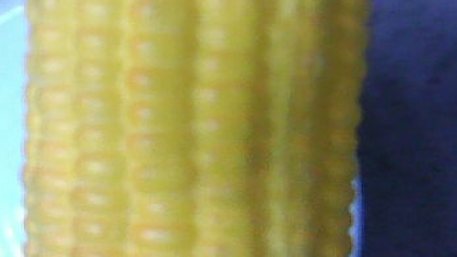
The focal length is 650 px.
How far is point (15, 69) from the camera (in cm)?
24.5
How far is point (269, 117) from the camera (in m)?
0.075
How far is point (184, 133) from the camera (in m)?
0.074
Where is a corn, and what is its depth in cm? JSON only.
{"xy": [198, 7], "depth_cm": 7.4}
